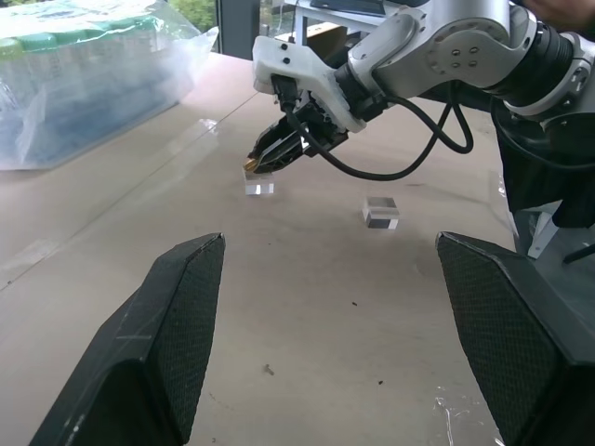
The block at pixel column 381, row 213 width? I need it in cm. A rough figure will do.
Answer: About 3 cm, judging by the image.
